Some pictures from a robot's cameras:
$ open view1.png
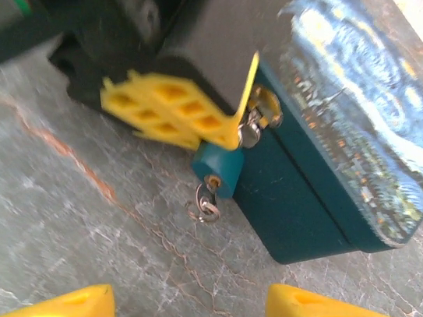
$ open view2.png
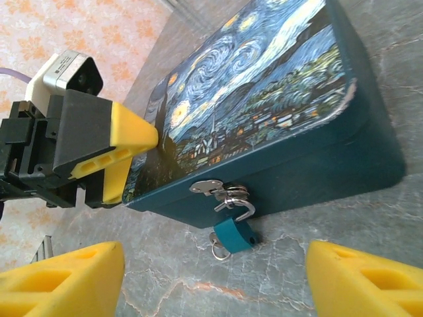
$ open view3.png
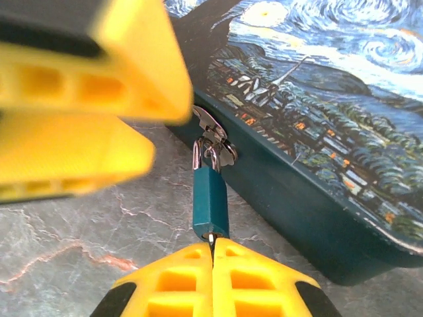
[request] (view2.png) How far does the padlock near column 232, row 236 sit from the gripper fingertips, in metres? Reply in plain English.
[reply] About 0.084 meters.
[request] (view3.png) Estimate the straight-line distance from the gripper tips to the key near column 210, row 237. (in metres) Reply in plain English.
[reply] I'd put it at 0.006 meters.
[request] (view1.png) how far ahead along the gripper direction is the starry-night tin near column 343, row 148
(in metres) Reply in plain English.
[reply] 0.063 meters ahead.
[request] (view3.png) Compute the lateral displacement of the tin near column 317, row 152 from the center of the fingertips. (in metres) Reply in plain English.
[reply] Roughly 0.033 meters right.
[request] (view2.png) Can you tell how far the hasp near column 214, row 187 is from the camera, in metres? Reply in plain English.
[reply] Maybe 0.145 meters.
